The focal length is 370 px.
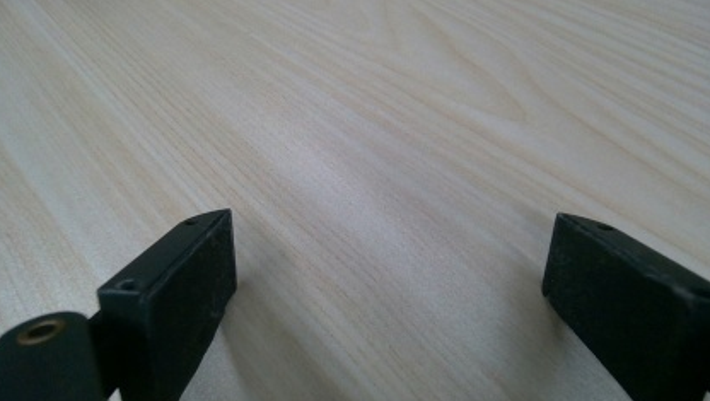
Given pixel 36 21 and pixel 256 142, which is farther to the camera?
pixel 36 21

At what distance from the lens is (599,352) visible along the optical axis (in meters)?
0.070

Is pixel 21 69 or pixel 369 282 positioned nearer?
pixel 369 282

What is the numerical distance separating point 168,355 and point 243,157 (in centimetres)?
7.2

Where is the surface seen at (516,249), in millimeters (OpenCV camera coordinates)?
(46, 14, 106)

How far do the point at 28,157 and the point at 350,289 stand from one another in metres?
0.114

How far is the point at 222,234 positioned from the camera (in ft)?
0.263

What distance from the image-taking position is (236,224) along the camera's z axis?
10.9 cm

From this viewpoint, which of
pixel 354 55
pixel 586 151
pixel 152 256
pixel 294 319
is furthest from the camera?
pixel 354 55

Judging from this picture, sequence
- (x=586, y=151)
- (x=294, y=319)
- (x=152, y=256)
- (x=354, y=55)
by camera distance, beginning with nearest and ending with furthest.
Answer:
(x=152, y=256), (x=294, y=319), (x=586, y=151), (x=354, y=55)

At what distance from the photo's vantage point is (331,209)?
112mm

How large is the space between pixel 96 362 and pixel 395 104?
4.38 inches

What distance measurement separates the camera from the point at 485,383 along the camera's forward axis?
0.090 metres

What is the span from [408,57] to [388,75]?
1.3 cm

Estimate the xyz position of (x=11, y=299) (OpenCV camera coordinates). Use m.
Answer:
(-0.092, 0.027, 0.098)

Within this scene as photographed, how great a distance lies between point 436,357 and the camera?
92mm

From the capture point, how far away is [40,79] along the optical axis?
137 millimetres

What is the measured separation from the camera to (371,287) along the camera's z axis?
0.330 ft

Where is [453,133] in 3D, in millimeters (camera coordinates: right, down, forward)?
(33, -23, 126)

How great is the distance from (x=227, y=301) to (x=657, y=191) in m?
0.131

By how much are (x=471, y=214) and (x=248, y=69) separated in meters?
0.097

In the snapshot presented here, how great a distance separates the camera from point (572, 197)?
0.376ft

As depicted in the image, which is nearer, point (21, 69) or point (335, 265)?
point (335, 265)
